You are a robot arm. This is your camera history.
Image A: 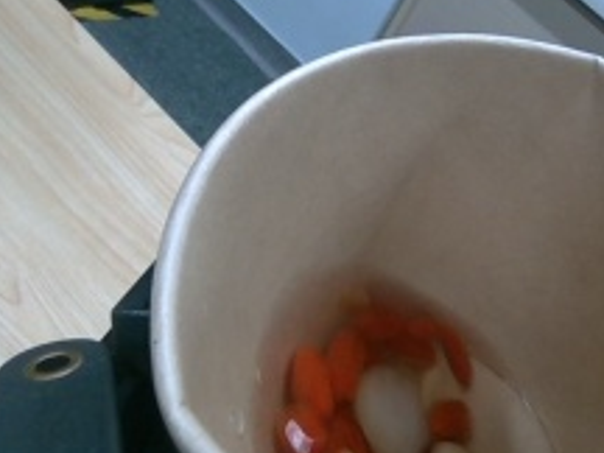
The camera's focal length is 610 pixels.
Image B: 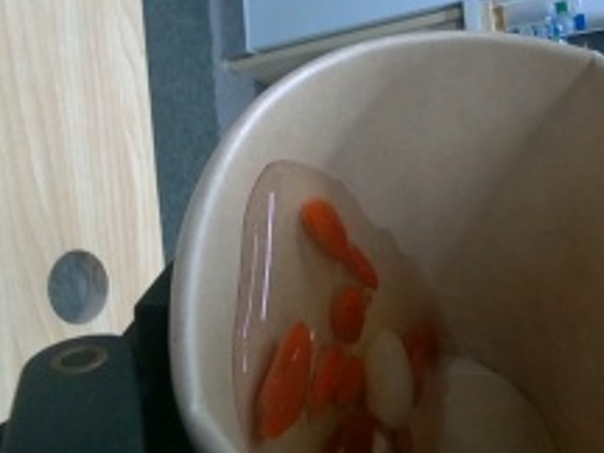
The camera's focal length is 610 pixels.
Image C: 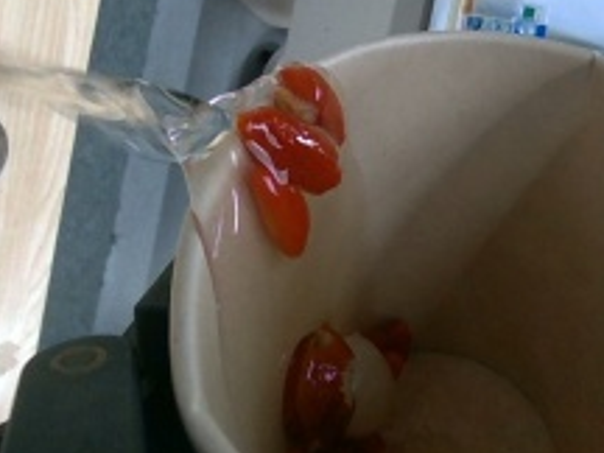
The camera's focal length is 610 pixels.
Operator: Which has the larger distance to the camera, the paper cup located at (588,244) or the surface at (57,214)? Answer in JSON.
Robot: {"estimate": "surface at (57,214)"}
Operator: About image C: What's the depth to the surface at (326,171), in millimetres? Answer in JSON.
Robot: {"estimate_mm": 94}
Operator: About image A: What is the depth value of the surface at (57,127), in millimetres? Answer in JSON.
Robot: {"estimate_mm": 469}
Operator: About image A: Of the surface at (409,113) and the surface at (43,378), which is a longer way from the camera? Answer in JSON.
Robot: {"estimate": "surface at (409,113)"}
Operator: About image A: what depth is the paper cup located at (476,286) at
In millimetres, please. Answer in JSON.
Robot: {"estimate_mm": 129}
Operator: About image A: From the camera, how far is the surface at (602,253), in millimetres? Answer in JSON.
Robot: {"estimate_mm": 96}
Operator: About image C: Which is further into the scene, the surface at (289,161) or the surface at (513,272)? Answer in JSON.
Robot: {"estimate": "surface at (513,272)"}
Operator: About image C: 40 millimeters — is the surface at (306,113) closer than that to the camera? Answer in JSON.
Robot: {"estimate": false}
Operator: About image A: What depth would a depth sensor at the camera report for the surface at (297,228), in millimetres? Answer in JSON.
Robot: {"estimate_mm": 100}
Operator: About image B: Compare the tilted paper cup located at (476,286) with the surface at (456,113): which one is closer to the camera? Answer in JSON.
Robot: {"estimate": "surface at (456,113)"}
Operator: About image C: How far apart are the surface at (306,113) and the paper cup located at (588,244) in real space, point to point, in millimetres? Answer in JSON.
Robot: {"estimate_mm": 57}
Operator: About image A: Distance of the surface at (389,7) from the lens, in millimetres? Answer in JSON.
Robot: {"estimate_mm": 1467}
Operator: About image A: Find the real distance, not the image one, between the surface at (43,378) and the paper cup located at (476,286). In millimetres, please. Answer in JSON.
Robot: {"estimate_mm": 88}
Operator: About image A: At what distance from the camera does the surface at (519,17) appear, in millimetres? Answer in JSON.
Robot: {"estimate_mm": 1280}
